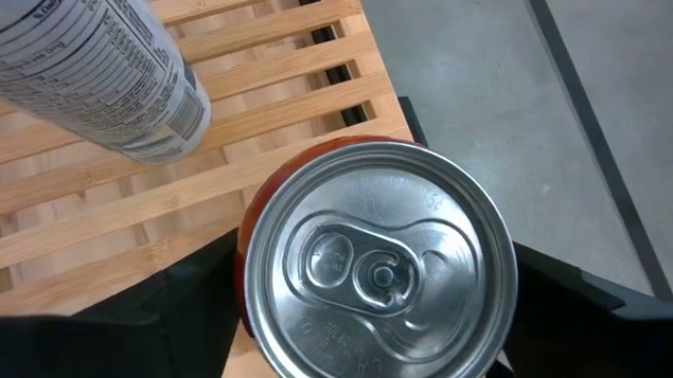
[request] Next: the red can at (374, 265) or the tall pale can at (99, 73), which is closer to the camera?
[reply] The closer one is the red can.
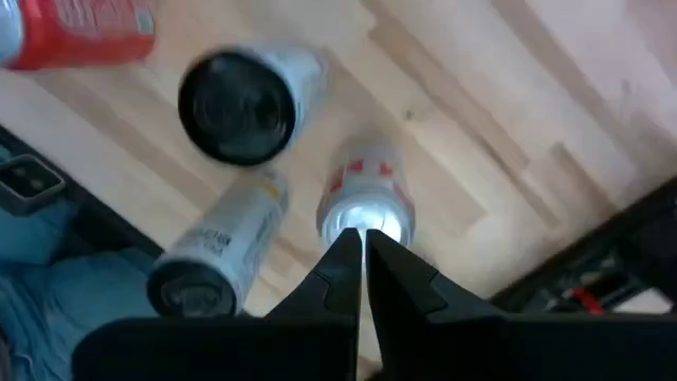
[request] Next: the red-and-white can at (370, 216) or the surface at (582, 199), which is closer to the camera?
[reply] The closer one is the red-and-white can at (370, 216).
